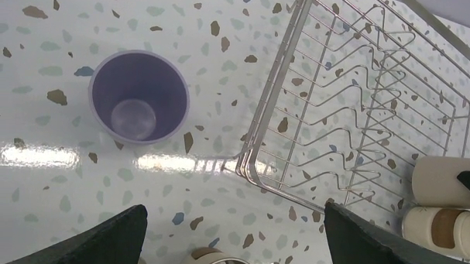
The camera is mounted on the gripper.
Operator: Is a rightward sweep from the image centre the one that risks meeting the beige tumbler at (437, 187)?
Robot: yes
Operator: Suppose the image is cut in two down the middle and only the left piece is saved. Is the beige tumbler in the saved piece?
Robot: no
